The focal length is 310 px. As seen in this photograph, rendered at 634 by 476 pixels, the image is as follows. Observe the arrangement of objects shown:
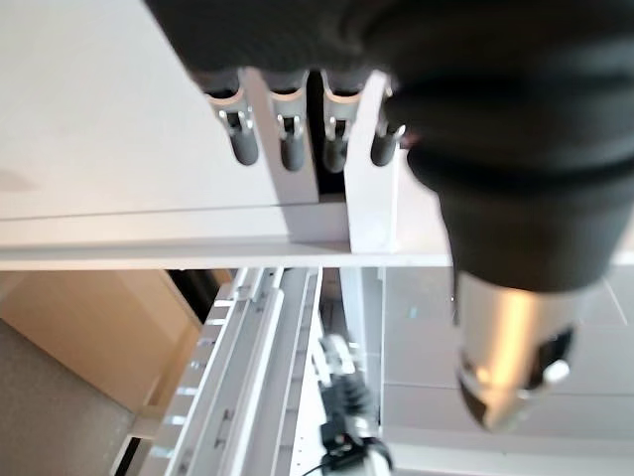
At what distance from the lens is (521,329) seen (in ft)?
0.200

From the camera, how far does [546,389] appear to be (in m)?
0.079

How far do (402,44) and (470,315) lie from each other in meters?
0.057

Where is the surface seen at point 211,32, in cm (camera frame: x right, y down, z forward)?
(-2.2, -4.3, 6.9)

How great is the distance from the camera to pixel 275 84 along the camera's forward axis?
120 millimetres

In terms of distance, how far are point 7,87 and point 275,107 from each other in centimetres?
29.3

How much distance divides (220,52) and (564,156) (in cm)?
7.0

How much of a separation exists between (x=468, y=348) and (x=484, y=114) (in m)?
0.057

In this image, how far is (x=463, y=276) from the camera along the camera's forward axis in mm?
71

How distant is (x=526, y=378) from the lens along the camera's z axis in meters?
0.071

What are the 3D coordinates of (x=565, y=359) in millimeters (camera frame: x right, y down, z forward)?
(57, 28, 69)

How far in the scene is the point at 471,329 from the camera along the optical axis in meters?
0.072

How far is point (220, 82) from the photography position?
0.110 metres

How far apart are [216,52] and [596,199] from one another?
0.079m

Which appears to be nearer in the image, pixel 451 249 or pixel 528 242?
pixel 528 242

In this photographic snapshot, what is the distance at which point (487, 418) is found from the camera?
86 mm

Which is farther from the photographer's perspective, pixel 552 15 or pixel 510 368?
pixel 510 368

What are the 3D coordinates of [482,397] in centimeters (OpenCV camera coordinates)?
(4.5, 4.3, 8.1)

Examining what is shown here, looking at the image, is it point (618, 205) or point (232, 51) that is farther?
point (232, 51)

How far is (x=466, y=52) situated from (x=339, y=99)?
0.103 m

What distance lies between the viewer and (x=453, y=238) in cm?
6.8
